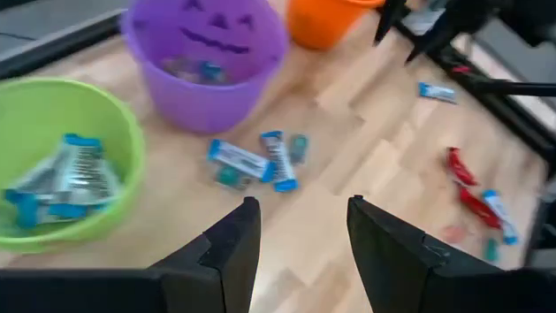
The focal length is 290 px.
The spot at (316, 55) is farther from the camera than the spot at (181, 14) by 6.2 inches.
The extra depth of the spot at (310, 182) over the spot at (87, 91) is 6.3 inches.
The spot at (460, 221) is at a depth of 19.0 inches.
Looking through the camera, the spot at (296, 41) is about 21.0 inches away.
The distance from the camera to the spot at (19, 186) is 11.4 inches.
The distance from the spot at (460, 221) to the spot at (19, 186) is 24.1 inches.
distance from the spot at (87, 91) to the spot at (296, 41) is roughly 14.7 inches
